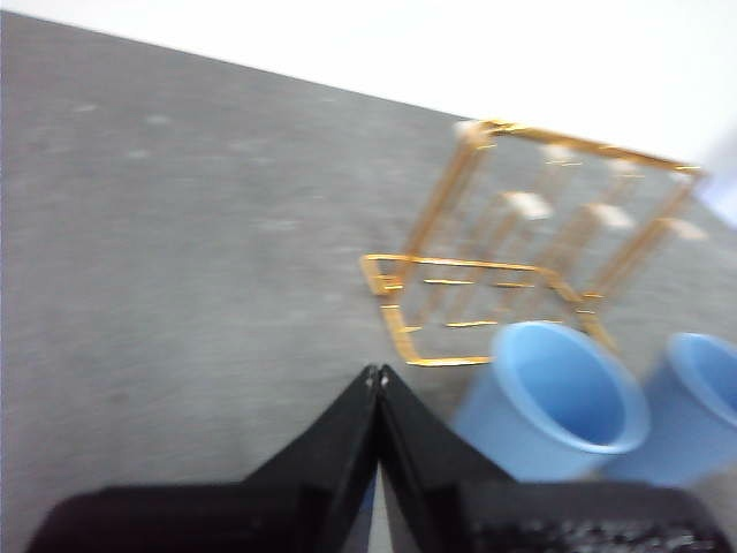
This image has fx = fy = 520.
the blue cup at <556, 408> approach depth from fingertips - 16.2 centimeters
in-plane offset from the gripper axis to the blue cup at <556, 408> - right by 11.2 centimeters, then down by 11.9 centimeters
